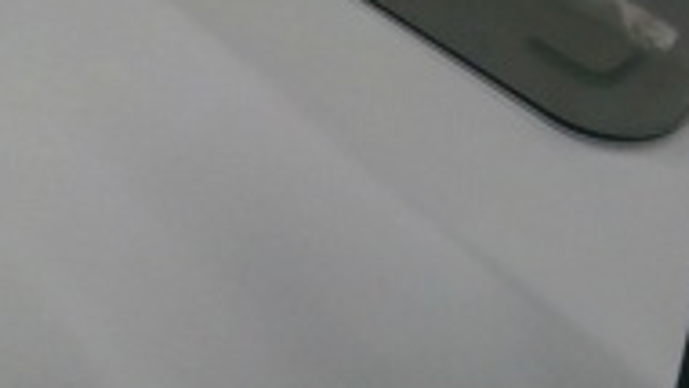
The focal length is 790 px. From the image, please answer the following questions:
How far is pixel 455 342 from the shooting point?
0.498ft

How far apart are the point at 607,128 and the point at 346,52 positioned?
0.06 metres

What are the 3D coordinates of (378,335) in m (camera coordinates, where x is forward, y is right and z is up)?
(0.151, 0.006, -0.027)

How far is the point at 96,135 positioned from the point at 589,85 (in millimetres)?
117

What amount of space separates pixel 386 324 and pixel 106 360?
5.3 cm

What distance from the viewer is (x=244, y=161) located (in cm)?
17.6

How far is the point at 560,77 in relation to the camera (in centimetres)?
20.2

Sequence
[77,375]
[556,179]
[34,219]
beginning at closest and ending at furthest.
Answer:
1. [77,375]
2. [34,219]
3. [556,179]

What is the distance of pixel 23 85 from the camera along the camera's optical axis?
0.608 ft

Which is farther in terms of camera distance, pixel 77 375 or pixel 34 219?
pixel 34 219

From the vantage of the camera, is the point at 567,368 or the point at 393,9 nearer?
the point at 567,368

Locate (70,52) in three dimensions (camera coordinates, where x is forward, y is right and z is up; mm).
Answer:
(195, -70, 36)

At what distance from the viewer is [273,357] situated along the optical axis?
14.5 cm

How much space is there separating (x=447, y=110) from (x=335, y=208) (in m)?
0.04

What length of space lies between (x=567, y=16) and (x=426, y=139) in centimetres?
6.0

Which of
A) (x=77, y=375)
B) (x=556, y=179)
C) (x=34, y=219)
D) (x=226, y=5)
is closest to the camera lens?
(x=77, y=375)

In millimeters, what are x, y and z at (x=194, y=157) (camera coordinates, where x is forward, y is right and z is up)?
(175, -34, 8)

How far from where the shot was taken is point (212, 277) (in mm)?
155

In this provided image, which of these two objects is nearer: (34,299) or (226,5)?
(34,299)

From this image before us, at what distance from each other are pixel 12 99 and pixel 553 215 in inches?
4.97

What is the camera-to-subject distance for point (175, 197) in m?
0.17

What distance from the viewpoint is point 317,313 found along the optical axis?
6.00 inches

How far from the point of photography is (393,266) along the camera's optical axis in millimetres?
162
